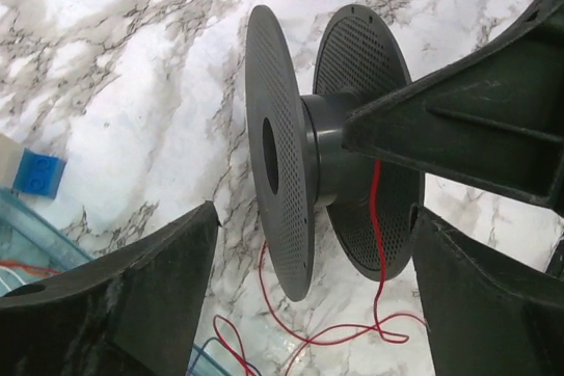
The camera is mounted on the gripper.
After turning this image 90 degrees to the right, is the translucent teal plastic tub at pixel <26, 238> in the top or bottom half?
top
Which side of the image centre has room free of the translucent teal plastic tub at pixel <26, 238>, left or right?
right
